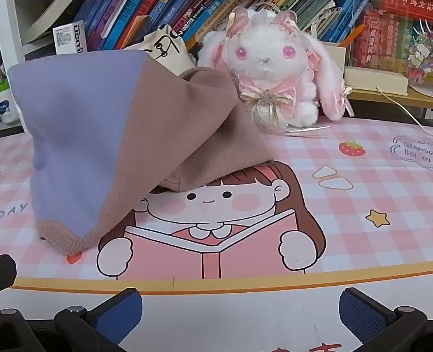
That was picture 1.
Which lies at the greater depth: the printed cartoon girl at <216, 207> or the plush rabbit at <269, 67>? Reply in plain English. Comparing the plush rabbit at <269, 67> and the printed cartoon girl at <216, 207>, the more distant object is the plush rabbit.
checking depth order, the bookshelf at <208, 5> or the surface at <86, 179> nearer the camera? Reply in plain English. Looking at the bookshelf at <208, 5> and the surface at <86, 179>, what sits nearer the lens is the surface at <86, 179>.
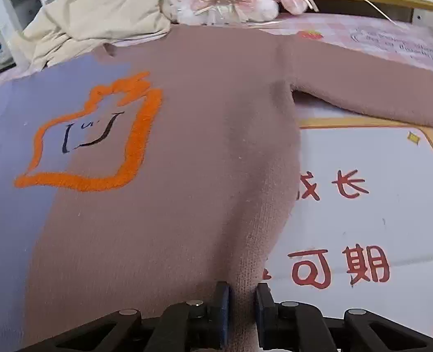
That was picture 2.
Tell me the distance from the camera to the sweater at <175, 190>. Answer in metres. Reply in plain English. The camera is separated from the sweater at <175, 190> by 0.220 meters.
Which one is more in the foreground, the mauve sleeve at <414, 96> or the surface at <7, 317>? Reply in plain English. Looking at the mauve sleeve at <414, 96> and the surface at <7, 317>, the camera sits closer to the surface at <7, 317>.
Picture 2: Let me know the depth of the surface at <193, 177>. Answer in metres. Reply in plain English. The depth at the surface at <193, 177> is 0.226 meters.
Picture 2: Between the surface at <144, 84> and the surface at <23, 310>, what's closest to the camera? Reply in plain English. Of the surface at <144, 84> and the surface at <23, 310>, the lower depth value goes to the surface at <23, 310>.
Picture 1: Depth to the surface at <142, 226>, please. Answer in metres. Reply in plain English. The camera sees the surface at <142, 226> at a depth of 0.296 meters.
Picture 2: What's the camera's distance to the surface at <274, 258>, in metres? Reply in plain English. As far as I can tell, the surface at <274, 258> is 0.180 meters from the camera.
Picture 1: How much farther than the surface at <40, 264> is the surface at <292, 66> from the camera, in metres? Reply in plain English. The additional distance from the camera to the surface at <292, 66>, beyond the surface at <40, 264>, is 0.132 meters.
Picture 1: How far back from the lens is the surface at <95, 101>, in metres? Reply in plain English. The distance from the camera to the surface at <95, 101> is 0.278 meters.
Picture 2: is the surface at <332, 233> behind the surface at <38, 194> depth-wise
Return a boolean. False
